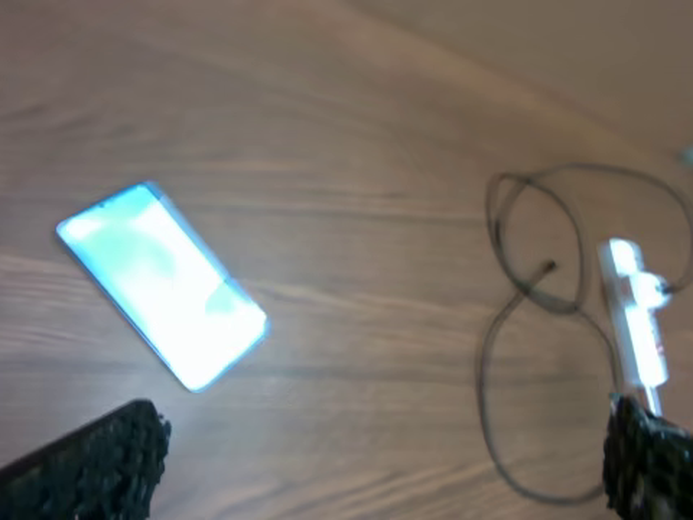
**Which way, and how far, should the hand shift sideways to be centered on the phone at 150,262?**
Left: 7.3 in.

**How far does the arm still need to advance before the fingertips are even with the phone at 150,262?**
10.0 in.

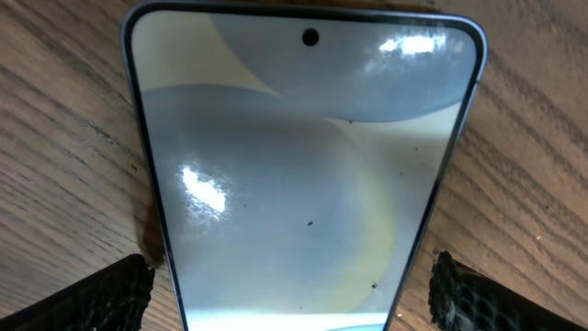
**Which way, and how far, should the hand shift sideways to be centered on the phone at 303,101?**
Right: 0.1 in.

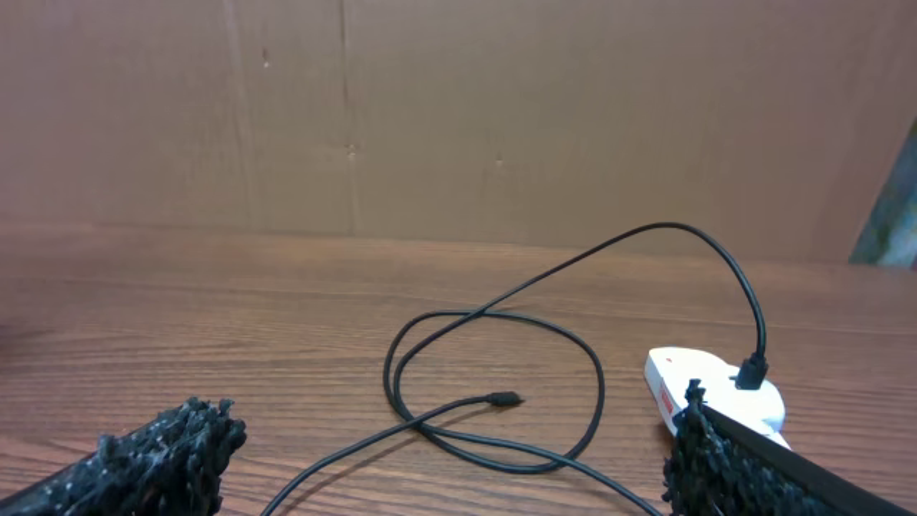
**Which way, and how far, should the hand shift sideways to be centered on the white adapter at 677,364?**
Right: 6.7 in.

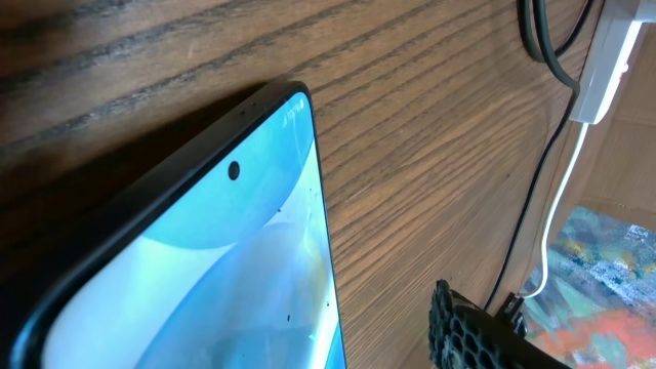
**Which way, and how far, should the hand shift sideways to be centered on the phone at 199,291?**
Left: 1.0 in.

